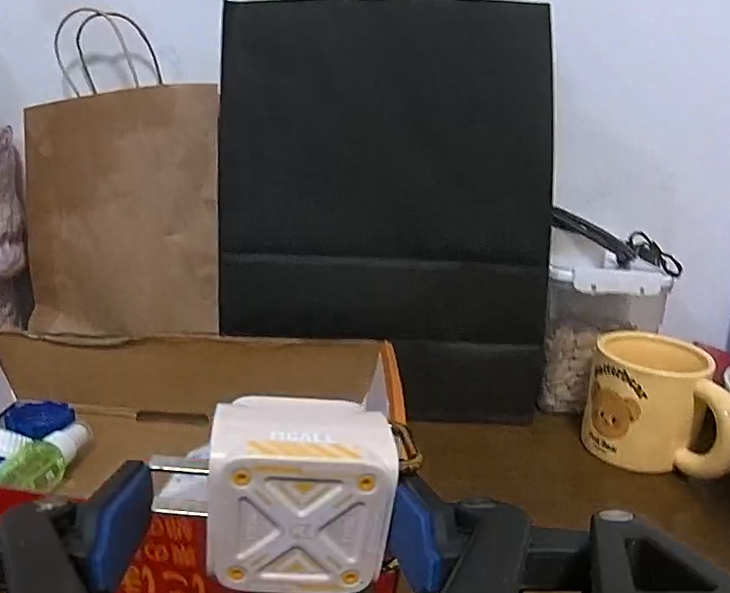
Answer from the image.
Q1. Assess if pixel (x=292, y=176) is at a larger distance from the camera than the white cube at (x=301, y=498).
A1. Yep.

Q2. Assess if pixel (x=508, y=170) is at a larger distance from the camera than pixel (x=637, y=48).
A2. Nope.

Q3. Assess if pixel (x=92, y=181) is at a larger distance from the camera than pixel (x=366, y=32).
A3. Yep.

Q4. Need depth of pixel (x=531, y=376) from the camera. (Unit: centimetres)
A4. 49.2 centimetres.

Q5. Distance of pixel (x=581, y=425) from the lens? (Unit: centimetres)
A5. 47.9 centimetres.

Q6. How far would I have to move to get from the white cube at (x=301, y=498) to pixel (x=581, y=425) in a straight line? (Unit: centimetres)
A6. 40.3 centimetres.

